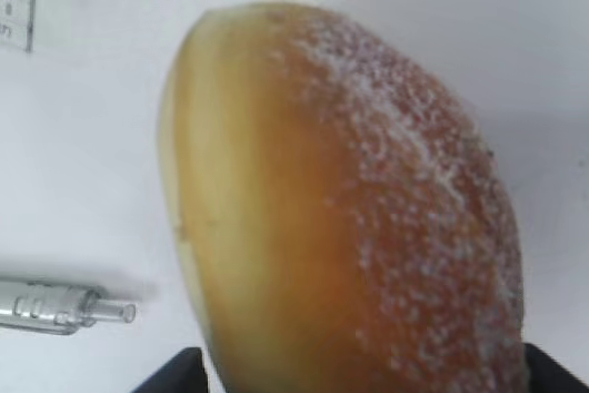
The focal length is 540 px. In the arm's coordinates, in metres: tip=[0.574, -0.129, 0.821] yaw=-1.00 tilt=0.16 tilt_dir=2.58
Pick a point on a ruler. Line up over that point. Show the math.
Ruler: at (18, 30)
Where the gripper would land: (352, 360)
Gap right in the picture ≈ -0.089 m
Gap up in the picture ≈ 0.061 m
Picture right, in the arm's axes = (cos(yaw), sin(yaw)) = (cos(-1.00), sin(-1.00)) = (0.540, -0.841)
Picture up, in the arm's axes = (-sin(yaw), cos(yaw)) = (0.841, 0.540)
Move = gap right · picture right + gap up · picture up = -0.089 · (0.540, -0.841) + 0.061 · (0.841, 0.540) = (0.003, 0.108) m
Goal = tip + move = (0.574, -0.129) + (0.003, 0.108) = (0.577, -0.021) m
Distance to move = √(0.003² + 0.108²) = 0.108 m
Lined up to begin with (within 0.02 m)? 0.108 ≥ 0.02, so no
